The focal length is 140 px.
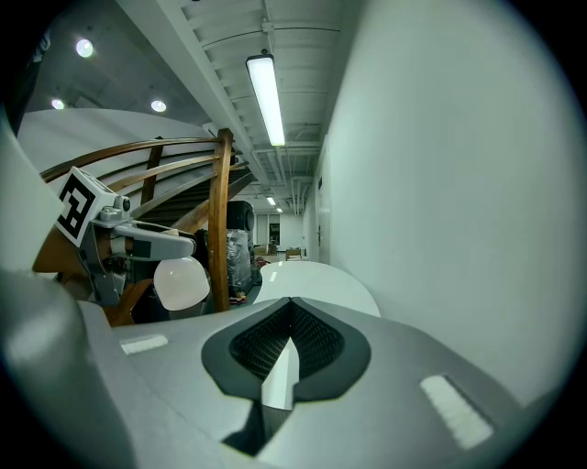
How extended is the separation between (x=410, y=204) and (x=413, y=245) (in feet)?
0.408

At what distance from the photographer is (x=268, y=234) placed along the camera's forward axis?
4060 mm

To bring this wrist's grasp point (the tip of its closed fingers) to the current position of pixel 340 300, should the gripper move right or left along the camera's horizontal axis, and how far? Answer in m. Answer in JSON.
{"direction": "right", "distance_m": 0.201}

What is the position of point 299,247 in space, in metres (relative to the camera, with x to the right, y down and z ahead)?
(0.162, 0.424, 4.195)

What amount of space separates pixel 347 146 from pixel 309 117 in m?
1.116

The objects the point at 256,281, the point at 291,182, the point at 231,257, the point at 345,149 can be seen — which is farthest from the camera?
the point at 291,182

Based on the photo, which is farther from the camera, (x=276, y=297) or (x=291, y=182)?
(x=291, y=182)

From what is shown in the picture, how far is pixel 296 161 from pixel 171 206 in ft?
6.864

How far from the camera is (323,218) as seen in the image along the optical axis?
176.2 centimetres

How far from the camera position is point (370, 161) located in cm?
56.9

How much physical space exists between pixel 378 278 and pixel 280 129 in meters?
1.646

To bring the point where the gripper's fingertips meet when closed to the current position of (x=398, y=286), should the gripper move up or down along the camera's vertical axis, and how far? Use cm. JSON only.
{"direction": "down", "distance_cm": 12.8}

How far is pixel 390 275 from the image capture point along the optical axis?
1.486ft

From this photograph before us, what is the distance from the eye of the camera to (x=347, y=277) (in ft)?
2.625

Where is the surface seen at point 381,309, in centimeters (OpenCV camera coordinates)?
(35.9, 31.2, 48.0)

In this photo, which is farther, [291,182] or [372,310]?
[291,182]

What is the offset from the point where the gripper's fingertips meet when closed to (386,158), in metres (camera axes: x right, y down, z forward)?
(0.366, -0.345, 0.338)

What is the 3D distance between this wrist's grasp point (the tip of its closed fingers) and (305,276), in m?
0.797

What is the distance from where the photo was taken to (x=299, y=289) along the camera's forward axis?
0.674m

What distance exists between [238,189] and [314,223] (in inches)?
58.50

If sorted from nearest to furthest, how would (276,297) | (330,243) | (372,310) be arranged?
(372,310)
(276,297)
(330,243)

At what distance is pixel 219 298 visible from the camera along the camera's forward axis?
1.373 m

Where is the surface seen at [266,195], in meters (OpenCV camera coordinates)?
(-0.698, -0.968, 3.408)

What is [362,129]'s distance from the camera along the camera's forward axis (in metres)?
0.579

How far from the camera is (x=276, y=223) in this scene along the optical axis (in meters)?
4.081

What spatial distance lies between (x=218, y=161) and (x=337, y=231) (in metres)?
1.467

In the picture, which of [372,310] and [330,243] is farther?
[330,243]
